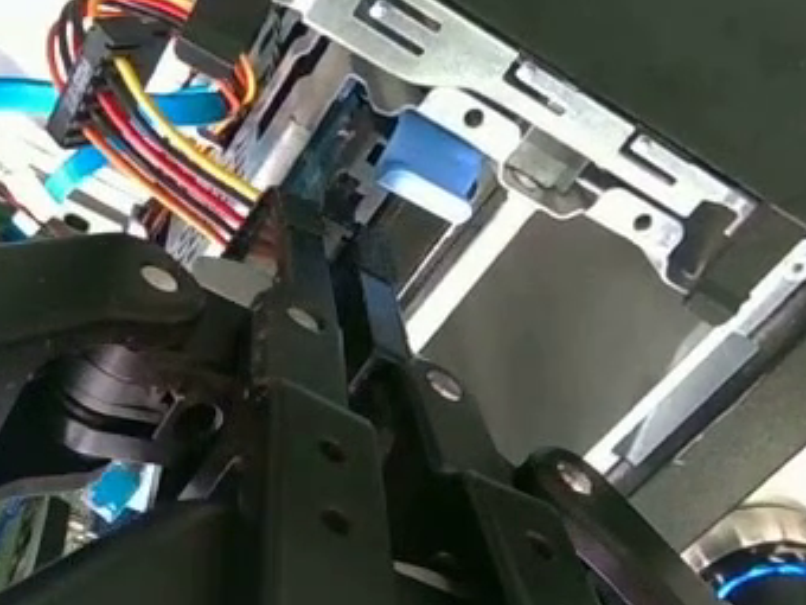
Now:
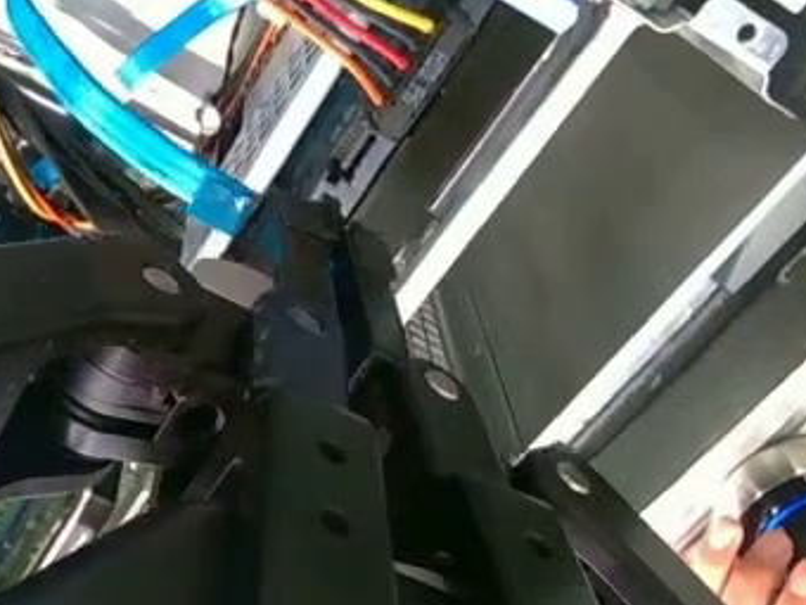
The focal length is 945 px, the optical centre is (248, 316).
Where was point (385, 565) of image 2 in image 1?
on the gripper
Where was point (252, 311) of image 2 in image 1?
on the gripper
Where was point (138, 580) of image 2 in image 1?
on the gripper
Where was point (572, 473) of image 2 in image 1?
on the gripper
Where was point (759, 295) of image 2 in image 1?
[658, 474]
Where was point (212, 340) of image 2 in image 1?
on the gripper
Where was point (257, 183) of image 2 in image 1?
hidden
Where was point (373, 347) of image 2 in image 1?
on the gripper
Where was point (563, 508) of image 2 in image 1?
on the gripper
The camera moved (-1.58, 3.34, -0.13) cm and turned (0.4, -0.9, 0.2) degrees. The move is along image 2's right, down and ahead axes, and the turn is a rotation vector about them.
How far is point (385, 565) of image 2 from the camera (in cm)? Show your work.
Same point in image 1: it moves with the camera, so can't triangulate
Depth by eye ≈ 7.9 cm
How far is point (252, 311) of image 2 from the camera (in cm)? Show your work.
Same point in image 1: it moves with the camera, so can't triangulate
Depth by eye ≈ 11.8 cm
